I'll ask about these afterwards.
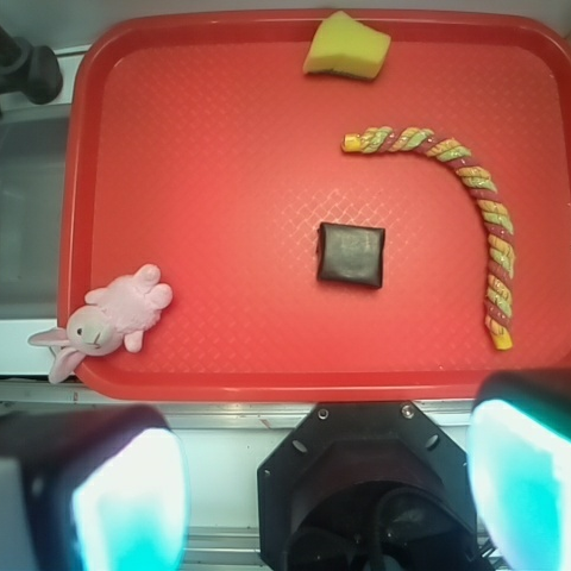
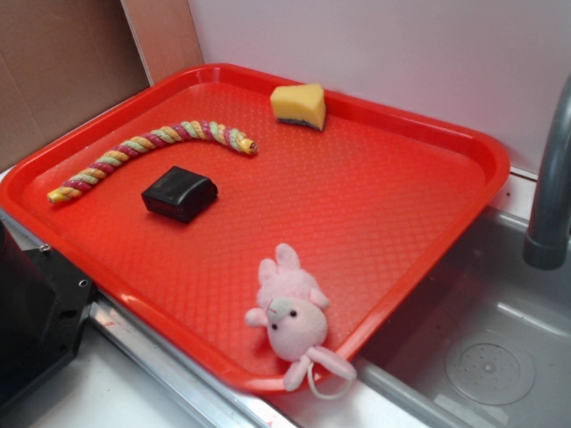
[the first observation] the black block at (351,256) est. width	43 mm
